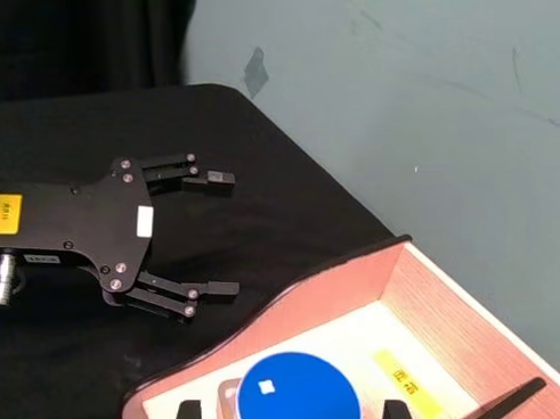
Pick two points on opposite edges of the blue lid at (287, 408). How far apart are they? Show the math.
Actual size ≈ 5.1 cm
Endpoints: (237, 408), (359, 408)
Apparent size = 359 - 237 = 122 px
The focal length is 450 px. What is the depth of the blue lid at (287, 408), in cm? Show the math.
Depth = focal length * actual size / apparent size = 450 * 5.1 / 122 = 18.8 cm
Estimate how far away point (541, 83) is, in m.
0.339
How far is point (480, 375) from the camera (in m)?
0.257
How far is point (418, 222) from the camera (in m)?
0.490
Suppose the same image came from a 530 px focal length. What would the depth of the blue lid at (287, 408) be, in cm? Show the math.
Depth = focal length * actual size / apparent size = 530 * 5.1 / 122 = 22.2 cm
